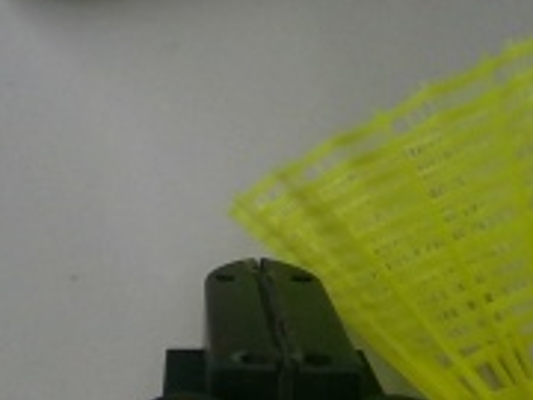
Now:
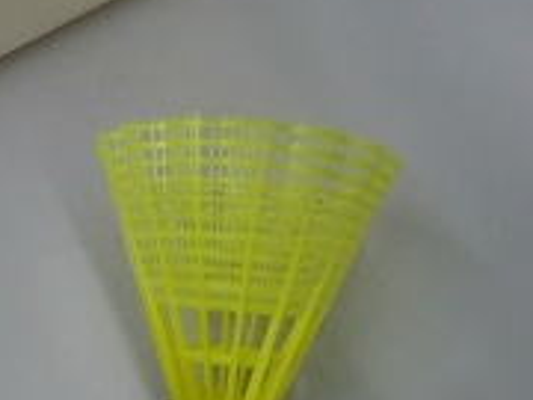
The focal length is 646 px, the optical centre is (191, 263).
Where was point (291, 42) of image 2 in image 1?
out of view
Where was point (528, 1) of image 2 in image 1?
out of view
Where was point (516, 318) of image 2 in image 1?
out of view
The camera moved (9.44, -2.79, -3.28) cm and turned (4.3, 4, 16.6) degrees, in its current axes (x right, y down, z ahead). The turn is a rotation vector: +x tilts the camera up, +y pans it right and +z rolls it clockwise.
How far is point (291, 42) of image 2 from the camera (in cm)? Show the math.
Same point in image 1: out of view, so can't triangulate
Estimated depth ≈ 18.7 cm
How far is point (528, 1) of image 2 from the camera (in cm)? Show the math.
Same point in image 1: out of view, so can't triangulate
Estimated depth ≈ 18.2 cm
